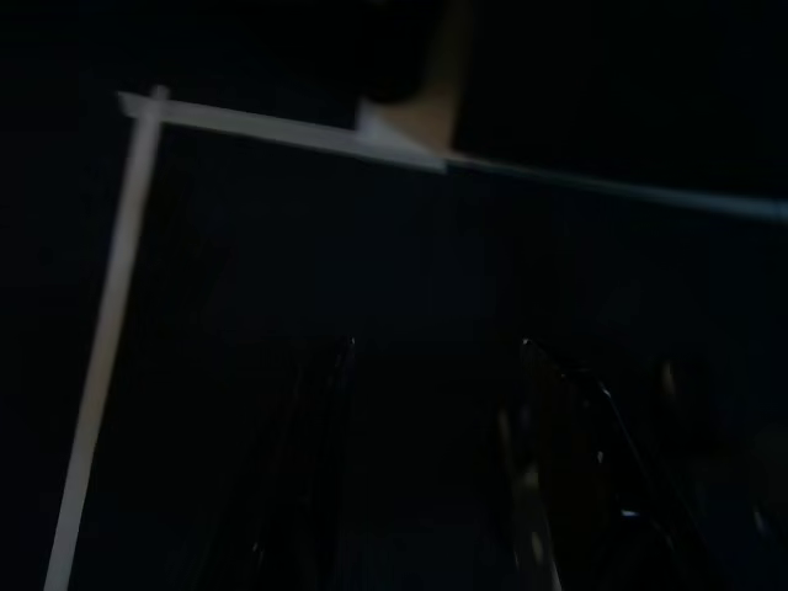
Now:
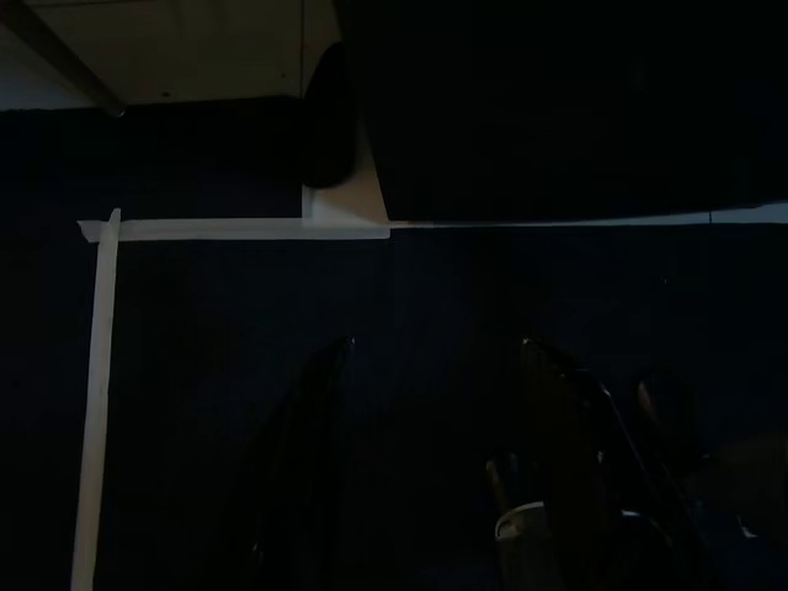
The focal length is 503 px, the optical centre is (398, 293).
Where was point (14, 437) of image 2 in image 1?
[27, 304]
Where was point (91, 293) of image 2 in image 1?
[124, 171]
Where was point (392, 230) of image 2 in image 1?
[448, 165]
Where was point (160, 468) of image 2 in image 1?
[172, 361]
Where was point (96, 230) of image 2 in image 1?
[136, 105]
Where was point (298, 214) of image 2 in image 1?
[351, 126]
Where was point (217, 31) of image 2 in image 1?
out of view
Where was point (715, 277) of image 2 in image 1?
[763, 270]
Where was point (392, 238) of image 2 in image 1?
[447, 174]
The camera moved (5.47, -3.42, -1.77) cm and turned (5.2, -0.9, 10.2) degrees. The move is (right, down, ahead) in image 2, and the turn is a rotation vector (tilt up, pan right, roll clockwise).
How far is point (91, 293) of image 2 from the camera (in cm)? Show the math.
Same point in image 1: (124, 171)
Lens distortion: small
Corrected for the turn = (124, 171) rotated by (-5.2, 0.9, -10.2) degrees = (125, 267)
Shift in x = 125 − 91 = 34 px
Pixels from centre = 125 − 398 = -273 px
Depth = (focal length × move right − pixels from centre × move ahead) / shift = (503 × 5.47 − (-273) × (-1.77)) / 34 = (2751.41 − 483.21) / 34 = 2268.2 / 34 = 66.7 cm
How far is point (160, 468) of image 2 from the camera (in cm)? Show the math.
Same point in image 1: (172, 361)
Lens distortion: small
Corrected for the turn = (172, 361) rotated by (-5.2, 0.9, -10.2) degrees = (197, 446)
Shift in x = 197 − 160 = 37 px
Pixels from centre = 197 − 398 = -201 px
Depth = (focal length × move right − pixels from centre × move ahead) / shift = (503 × 5.47 − (-201) × (-1.77)) / 37 = (2751.41 − 355.77) / 37 = 2395.64 / 37 = 64.7 cm
